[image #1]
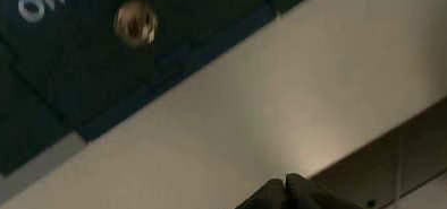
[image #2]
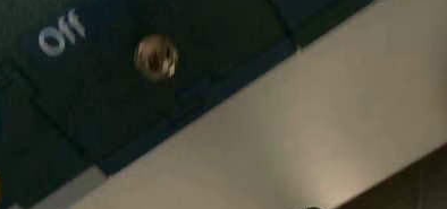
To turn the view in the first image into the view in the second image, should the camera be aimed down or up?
Up.

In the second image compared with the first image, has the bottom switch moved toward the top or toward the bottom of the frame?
Toward the bottom.

